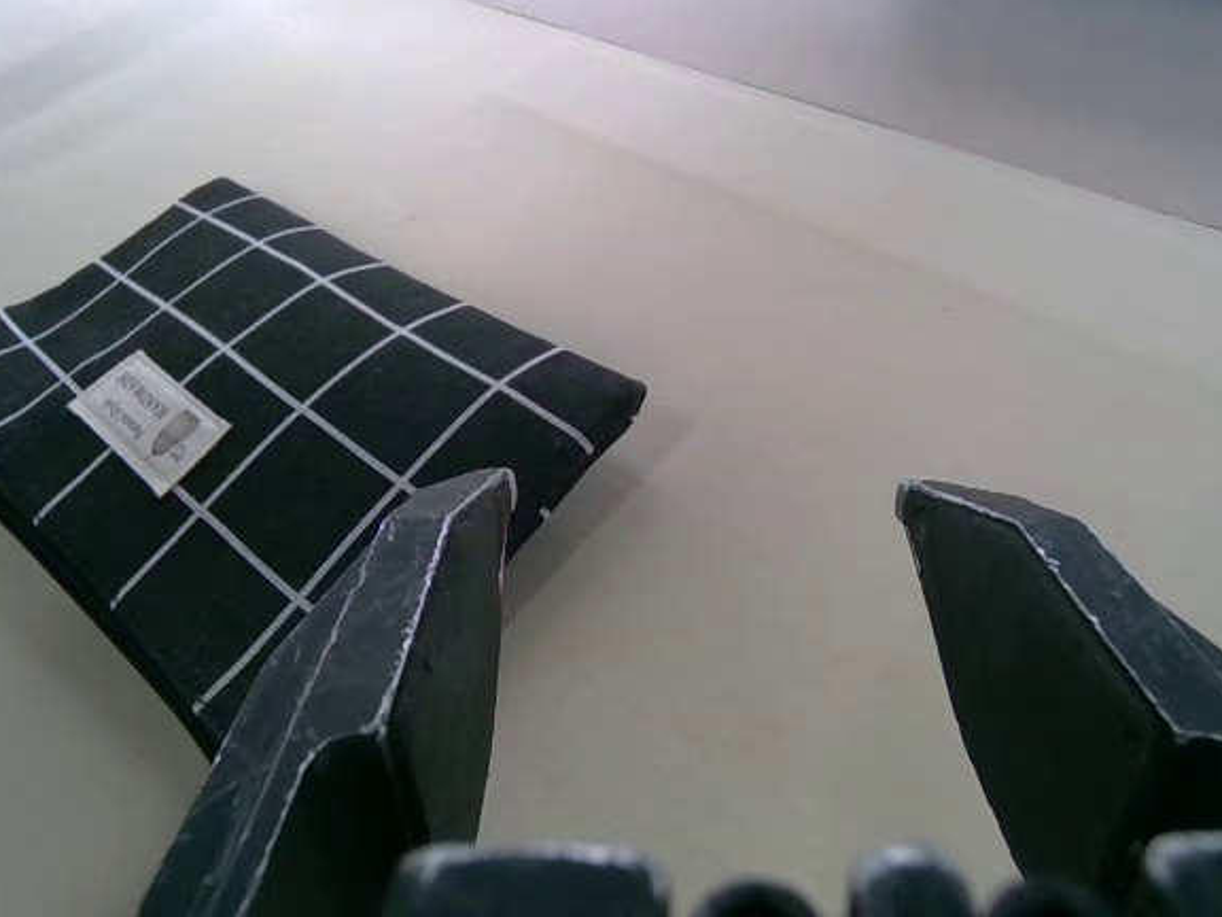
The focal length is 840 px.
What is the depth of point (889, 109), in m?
0.281
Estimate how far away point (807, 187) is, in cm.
26.1
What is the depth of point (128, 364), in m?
0.236
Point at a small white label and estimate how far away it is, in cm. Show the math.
Position in the image: (160, 429)
Endpoints: (115, 451), (179, 386)
Size in the image = √((179 − 115)² + (451 − 386)²) = 91 px
Real size ≈ 2.3 cm
Depth = focal length × real size / size in the image = 840 × 2.3 / 91 = 21.2 cm
